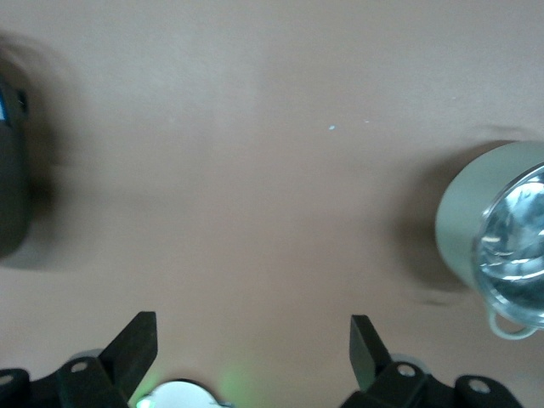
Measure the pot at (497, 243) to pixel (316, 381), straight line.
42.1 centimeters
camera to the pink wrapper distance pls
I don't see the pink wrapper anywhere in the frame.
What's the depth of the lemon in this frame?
No lemon in view, so I can't say.
